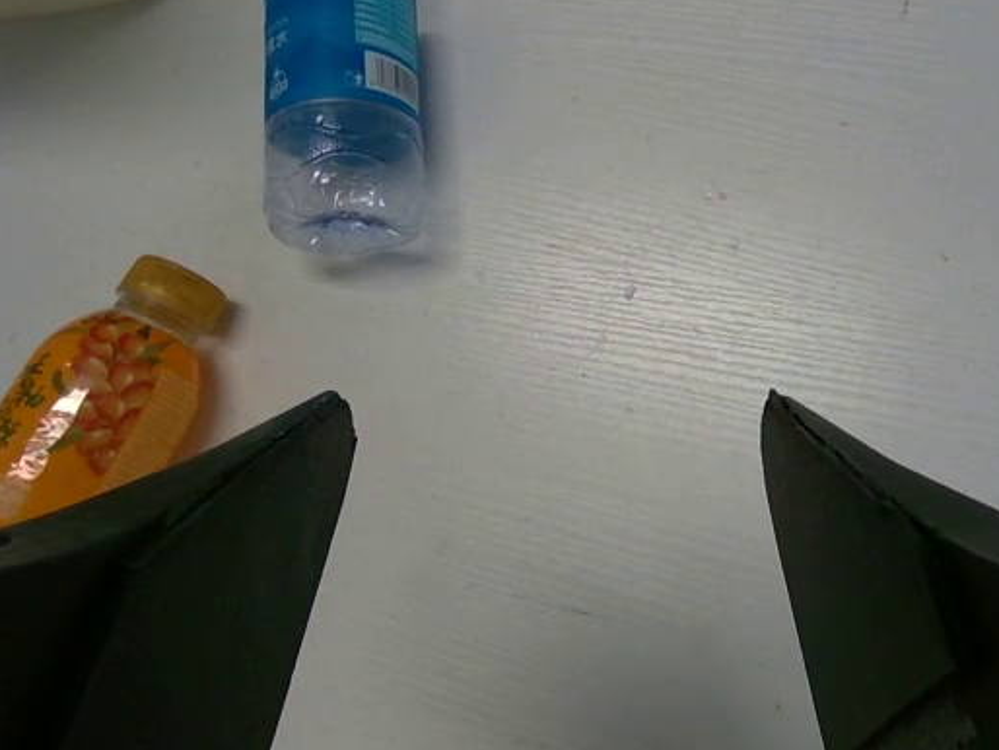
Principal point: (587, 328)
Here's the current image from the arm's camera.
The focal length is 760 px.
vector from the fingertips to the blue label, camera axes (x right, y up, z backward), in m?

(-0.089, 0.139, -0.147)

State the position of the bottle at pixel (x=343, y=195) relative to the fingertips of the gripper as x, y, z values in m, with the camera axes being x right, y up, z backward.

(-0.086, 0.067, -0.139)

